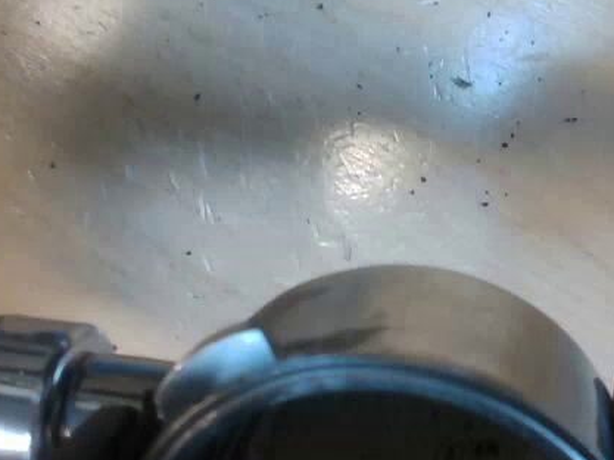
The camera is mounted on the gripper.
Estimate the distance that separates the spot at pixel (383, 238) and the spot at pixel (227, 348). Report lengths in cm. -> The distance is about 15 centimetres.
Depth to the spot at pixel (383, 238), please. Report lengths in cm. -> I'd say 25 centimetres.
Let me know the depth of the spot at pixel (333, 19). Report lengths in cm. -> 24 centimetres, roughly.
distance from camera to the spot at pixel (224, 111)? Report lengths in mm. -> Looks like 259 millimetres.
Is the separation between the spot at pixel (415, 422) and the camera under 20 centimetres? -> yes
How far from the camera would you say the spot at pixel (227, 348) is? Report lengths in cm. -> 10 centimetres.
